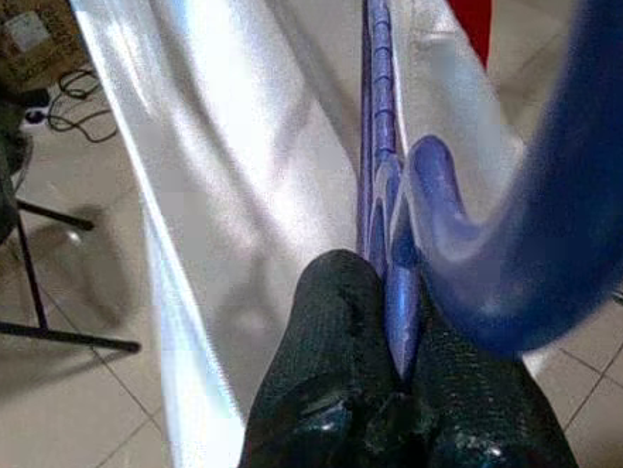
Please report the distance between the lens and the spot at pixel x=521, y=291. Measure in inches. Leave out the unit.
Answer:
2.7
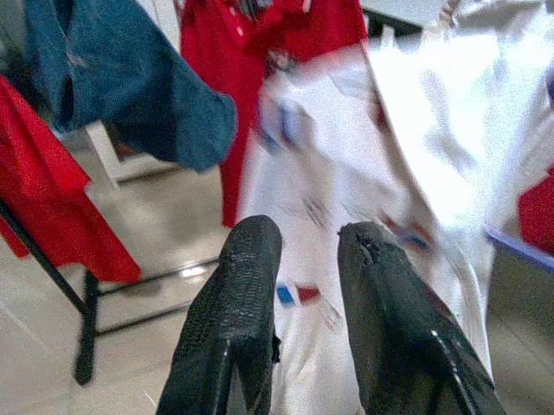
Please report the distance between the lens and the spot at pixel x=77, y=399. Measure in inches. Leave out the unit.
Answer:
32.6
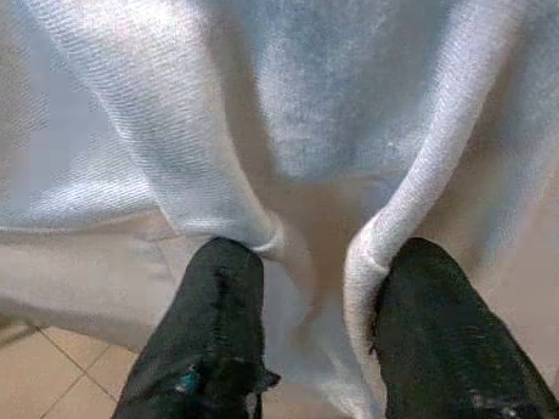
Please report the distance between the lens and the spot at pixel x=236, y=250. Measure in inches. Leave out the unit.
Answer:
3.1
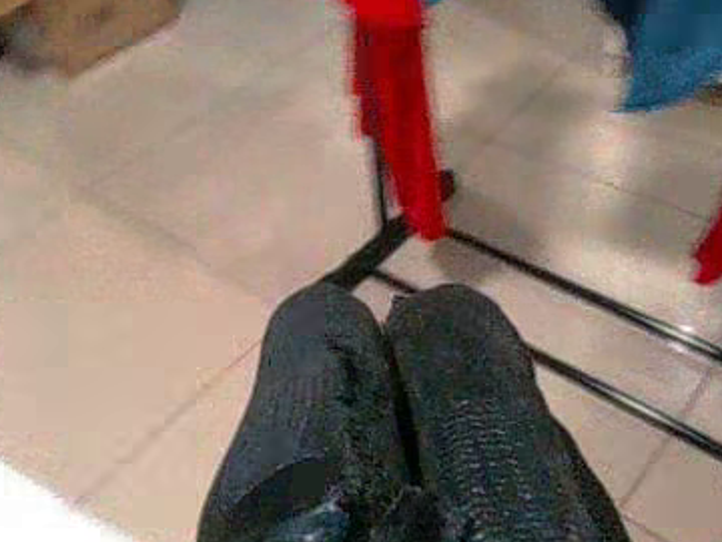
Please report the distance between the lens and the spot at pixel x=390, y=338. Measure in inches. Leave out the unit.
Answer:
3.4
